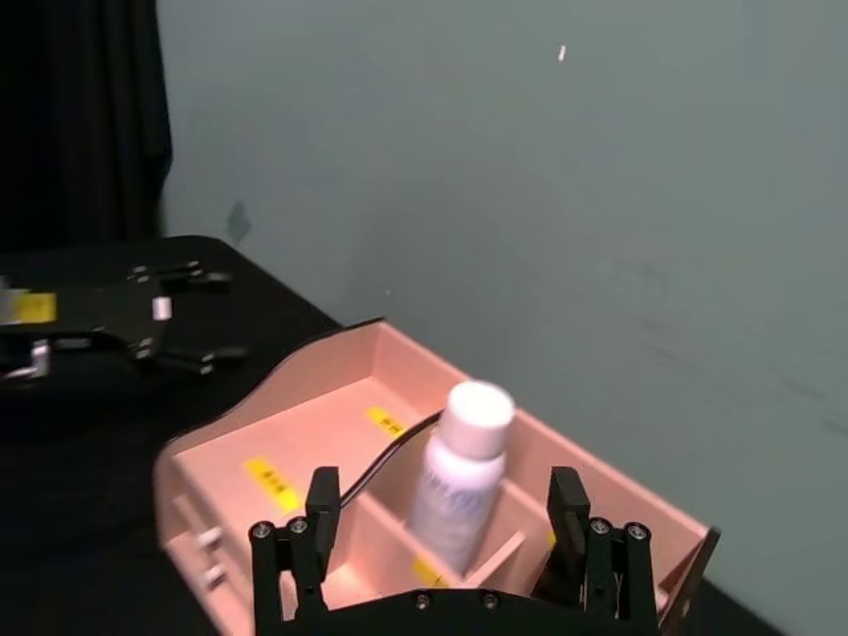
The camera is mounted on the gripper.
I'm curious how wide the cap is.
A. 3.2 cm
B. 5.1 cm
A
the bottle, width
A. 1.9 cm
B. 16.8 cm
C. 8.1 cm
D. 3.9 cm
D
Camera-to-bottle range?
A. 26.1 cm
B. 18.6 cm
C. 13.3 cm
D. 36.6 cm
A
